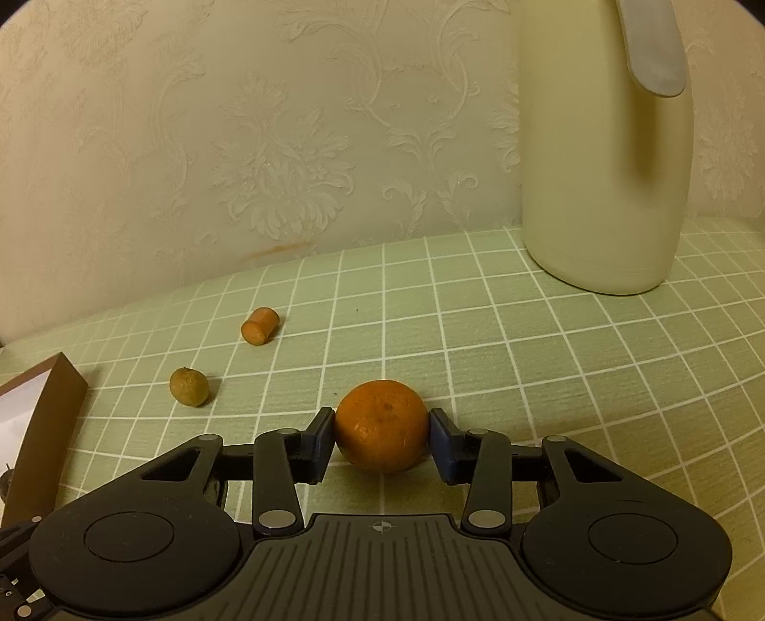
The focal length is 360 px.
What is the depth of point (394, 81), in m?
0.24
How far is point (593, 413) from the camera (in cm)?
15.7
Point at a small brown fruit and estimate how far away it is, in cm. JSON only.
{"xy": [190, 386], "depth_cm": 20.2}
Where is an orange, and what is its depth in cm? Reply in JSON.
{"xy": [381, 424], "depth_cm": 12.3}
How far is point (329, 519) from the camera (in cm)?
5.8
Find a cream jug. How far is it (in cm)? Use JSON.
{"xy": [606, 157], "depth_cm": 15.5}
